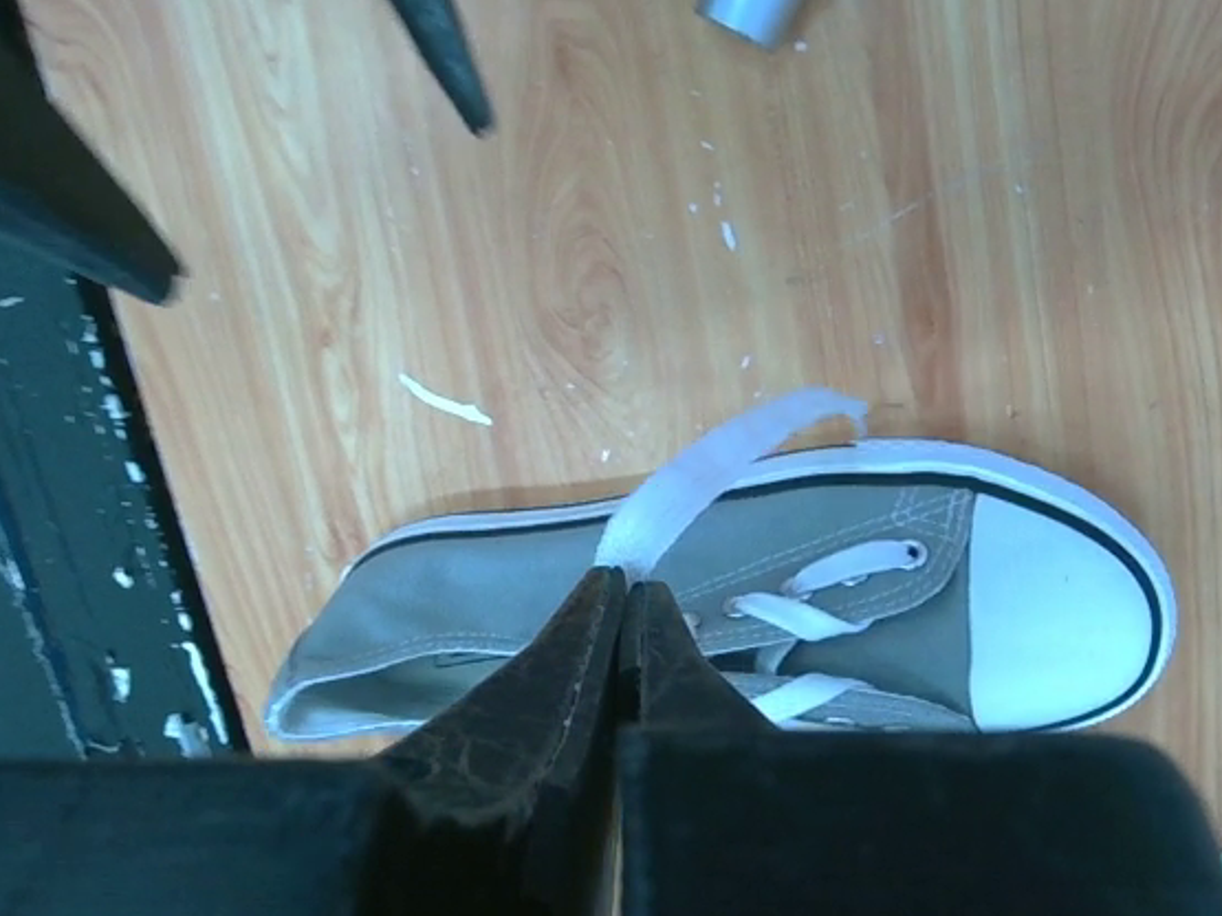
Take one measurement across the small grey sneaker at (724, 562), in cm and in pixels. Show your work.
Real size ≈ 23.4 cm
Endpoints: (351, 567), (1159, 557)
Size in the image = sqrt((1159 - 351)^2 + (567 - 557)^2) = 808 px
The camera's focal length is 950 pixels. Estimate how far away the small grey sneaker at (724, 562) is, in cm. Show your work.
Depth = focal length * real size / size in the image = 950 * 23.4 / 808 = 27.5 cm
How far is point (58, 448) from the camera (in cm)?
34.0
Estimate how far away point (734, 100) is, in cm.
27.3
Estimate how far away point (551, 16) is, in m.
0.28
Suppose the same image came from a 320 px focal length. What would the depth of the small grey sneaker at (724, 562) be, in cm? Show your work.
Depth = focal length * real size / size in the image = 320 * 23.4 / 808 = 9.3 cm
